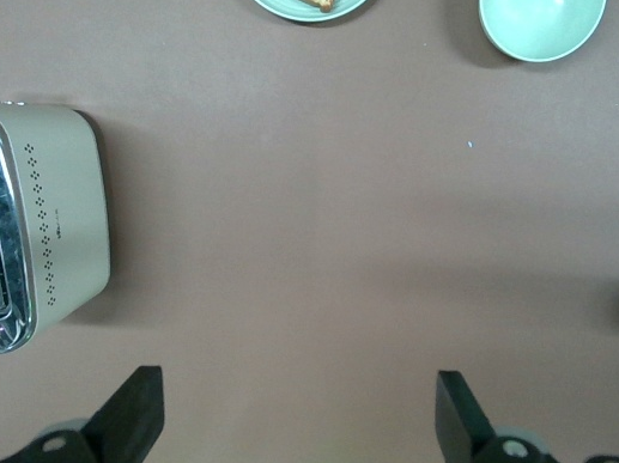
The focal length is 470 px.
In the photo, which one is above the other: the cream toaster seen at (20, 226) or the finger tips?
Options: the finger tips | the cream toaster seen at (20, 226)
the cream toaster seen at (20, 226)
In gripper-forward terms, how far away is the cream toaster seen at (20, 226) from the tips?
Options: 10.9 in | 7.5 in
10.9 in
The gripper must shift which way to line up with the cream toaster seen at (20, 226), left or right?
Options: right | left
left
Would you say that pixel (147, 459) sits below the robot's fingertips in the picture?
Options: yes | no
yes
